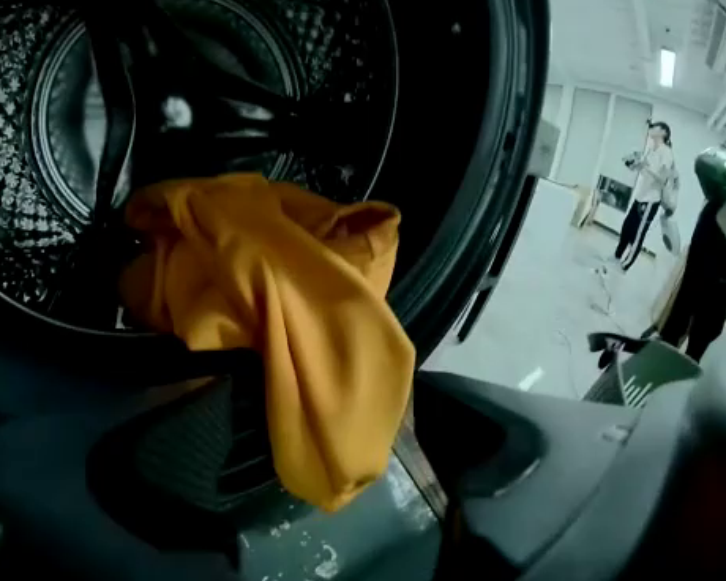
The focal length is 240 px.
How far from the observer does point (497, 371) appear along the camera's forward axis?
36.41 inches

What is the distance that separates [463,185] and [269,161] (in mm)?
448

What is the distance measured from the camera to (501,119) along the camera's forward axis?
0.423 ft

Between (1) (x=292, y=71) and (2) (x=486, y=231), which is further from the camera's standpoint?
(1) (x=292, y=71)

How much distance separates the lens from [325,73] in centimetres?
30.1

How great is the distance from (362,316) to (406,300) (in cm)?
7.1

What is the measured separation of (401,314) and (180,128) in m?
0.495

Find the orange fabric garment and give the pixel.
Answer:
(292,321)

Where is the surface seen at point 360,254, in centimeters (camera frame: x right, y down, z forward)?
(-0.1, -1.8, 11.9)

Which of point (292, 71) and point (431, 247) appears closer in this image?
point (431, 247)

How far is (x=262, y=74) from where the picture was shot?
326 millimetres

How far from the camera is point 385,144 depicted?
0.186m

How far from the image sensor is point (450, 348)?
39.05 inches

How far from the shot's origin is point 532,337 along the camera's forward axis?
3.645 feet

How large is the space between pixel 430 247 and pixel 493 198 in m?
0.082

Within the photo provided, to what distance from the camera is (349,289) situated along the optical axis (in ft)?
0.373

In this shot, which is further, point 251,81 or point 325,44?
point 251,81

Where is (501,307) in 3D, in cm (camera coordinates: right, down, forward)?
(77.0, 10.4, 126.5)
